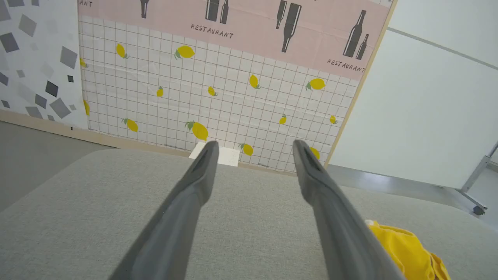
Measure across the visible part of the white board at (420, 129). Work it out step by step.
Actual size: about 76.8 cm
Opposite edges: (403, 177), (449, 52)
Apparent size = sqrt((449 - 403)^2 + (177 - 52)^2) = 133 px
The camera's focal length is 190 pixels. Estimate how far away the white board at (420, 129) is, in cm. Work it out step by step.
Depth = focal length * actual size / apparent size = 190 * 76.8 / 133 = 109.7 cm
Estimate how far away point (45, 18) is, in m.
0.73
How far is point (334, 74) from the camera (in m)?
0.82
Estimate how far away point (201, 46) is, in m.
0.78
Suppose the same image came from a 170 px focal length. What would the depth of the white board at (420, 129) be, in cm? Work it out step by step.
Depth = focal length * actual size / apparent size = 170 * 76.8 / 133 = 98.2 cm
